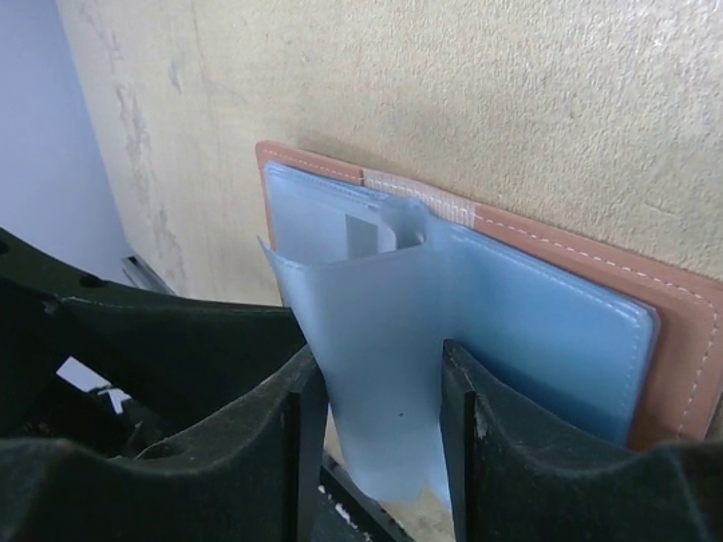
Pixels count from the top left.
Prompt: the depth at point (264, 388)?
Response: 4.1in

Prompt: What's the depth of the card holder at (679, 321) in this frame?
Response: 3.6in

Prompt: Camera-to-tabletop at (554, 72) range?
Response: 3.9in

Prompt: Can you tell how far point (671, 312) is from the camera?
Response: 3.6in

